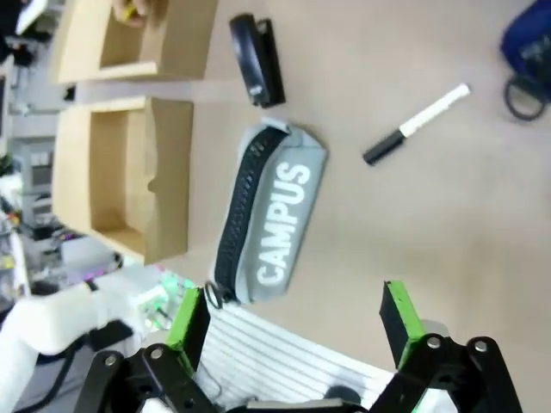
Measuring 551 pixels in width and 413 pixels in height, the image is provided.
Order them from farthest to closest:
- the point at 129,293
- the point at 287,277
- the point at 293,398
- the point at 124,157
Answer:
the point at 129,293
the point at 293,398
the point at 124,157
the point at 287,277

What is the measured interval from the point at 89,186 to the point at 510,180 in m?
0.625

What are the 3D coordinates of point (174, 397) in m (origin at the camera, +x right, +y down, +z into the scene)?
(-0.033, 0.060, 0.086)

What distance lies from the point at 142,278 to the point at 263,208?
1.790 feet

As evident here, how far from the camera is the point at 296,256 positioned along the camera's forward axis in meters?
0.392

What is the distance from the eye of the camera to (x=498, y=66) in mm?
233

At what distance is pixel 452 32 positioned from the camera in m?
0.251

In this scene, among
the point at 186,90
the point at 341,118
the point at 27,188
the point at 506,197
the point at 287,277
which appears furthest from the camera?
the point at 27,188

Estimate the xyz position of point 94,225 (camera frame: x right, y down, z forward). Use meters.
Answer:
(-0.340, 0.024, 0.520)

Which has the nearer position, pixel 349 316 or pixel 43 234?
pixel 349 316

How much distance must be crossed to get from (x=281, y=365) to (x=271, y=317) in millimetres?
256

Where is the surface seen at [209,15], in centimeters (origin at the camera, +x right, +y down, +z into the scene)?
(-9.8, -29.3, 39.2)

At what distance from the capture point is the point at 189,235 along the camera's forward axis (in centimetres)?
49.1

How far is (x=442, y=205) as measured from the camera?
292mm

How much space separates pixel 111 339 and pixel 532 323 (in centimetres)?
235.9

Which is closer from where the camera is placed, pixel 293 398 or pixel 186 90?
pixel 186 90

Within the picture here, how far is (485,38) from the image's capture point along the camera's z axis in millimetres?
234

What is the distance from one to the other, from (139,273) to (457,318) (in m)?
0.715

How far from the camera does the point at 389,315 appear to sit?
133mm

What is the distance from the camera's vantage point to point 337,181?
0.350 meters

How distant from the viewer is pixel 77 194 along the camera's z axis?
0.521m

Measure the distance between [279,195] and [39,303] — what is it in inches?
22.45

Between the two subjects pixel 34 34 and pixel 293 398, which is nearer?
pixel 293 398
